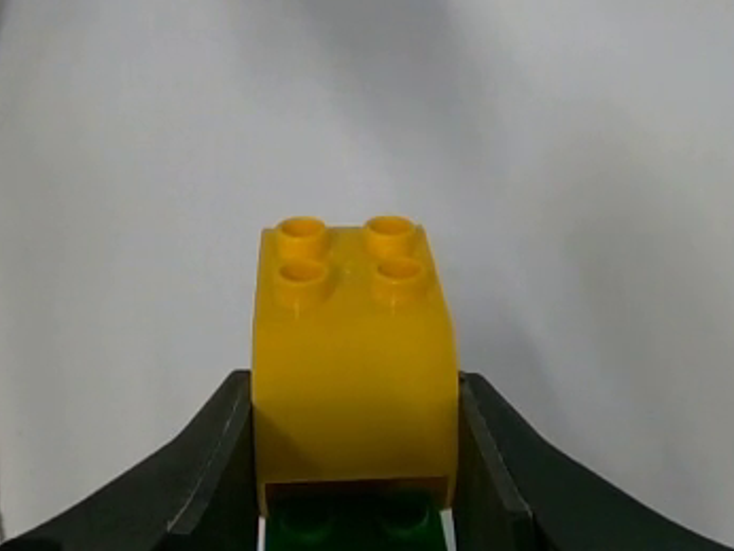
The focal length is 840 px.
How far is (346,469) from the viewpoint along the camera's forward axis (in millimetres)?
130

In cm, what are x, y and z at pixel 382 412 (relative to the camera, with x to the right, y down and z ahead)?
(0.2, 2.1, 12.8)

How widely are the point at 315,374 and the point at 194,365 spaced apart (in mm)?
219

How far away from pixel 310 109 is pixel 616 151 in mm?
130

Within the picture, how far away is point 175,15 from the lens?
0.41 metres

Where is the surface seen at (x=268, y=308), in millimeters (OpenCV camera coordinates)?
(-16, 5, 137)

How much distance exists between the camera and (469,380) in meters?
0.14

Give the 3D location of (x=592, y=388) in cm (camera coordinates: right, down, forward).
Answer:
(7.3, 3.7, 26.8)

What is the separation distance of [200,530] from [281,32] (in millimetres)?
319

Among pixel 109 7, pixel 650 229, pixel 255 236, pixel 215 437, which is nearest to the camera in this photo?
pixel 215 437

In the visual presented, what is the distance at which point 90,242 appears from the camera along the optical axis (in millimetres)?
384

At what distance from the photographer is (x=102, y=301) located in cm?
37.0

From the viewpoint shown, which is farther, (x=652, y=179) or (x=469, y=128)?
(x=469, y=128)

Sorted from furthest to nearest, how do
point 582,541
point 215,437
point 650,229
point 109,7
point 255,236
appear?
1. point 109,7
2. point 255,236
3. point 650,229
4. point 215,437
5. point 582,541

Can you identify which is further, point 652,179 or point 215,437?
point 652,179

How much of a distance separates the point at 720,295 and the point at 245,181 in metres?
0.20

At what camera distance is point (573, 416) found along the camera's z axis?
0.880ft

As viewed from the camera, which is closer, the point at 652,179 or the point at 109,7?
the point at 652,179

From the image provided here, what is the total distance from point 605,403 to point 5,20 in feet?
1.28

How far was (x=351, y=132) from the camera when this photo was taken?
0.34 meters

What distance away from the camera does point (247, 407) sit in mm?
127

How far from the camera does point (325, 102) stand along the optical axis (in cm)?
35.1

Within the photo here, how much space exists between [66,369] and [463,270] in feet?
0.60
